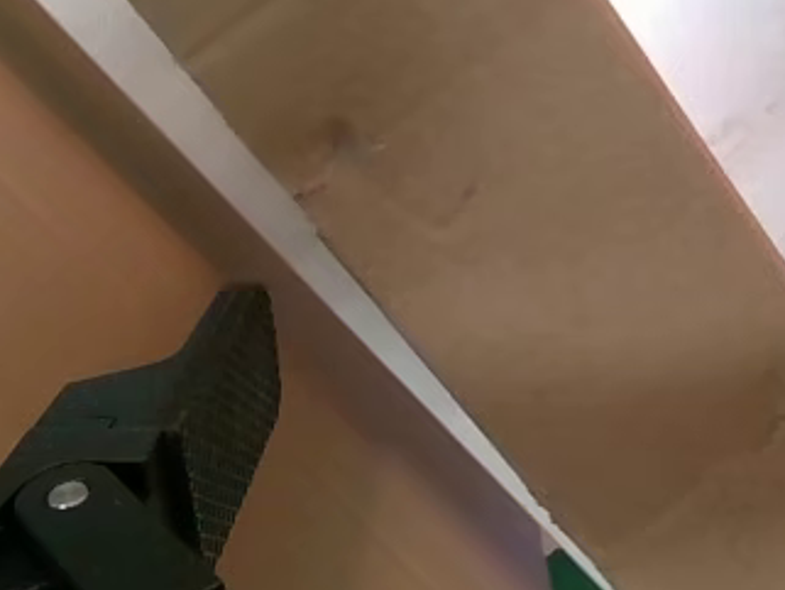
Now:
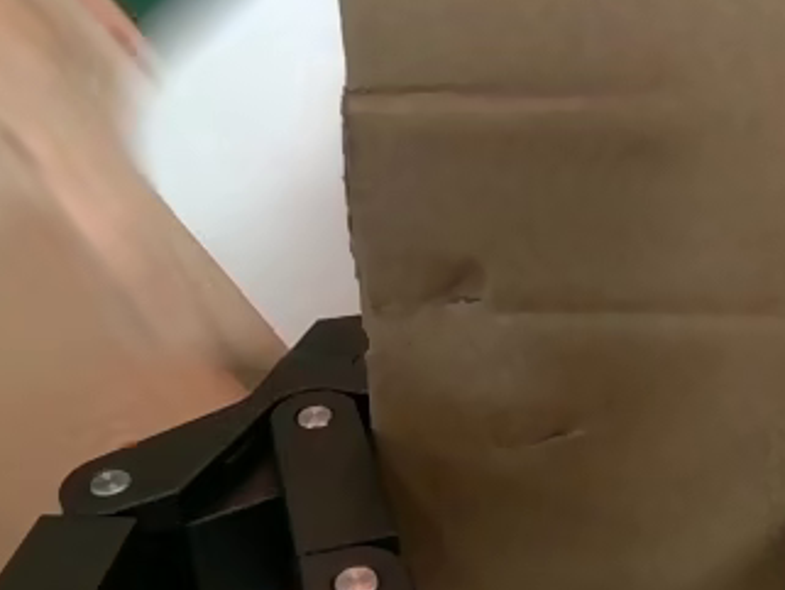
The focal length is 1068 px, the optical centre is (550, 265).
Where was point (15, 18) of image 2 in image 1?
out of view
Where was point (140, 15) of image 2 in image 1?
out of view
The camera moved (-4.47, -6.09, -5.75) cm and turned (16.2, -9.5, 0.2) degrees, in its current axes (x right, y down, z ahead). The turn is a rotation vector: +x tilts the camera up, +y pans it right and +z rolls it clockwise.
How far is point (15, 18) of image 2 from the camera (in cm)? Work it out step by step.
In image 1: out of view, so can't triangulate
Depth by eye: about 43.6 cm
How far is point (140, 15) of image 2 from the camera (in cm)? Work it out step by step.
In image 1: out of view, so can't triangulate
Depth by eye: about 44.0 cm
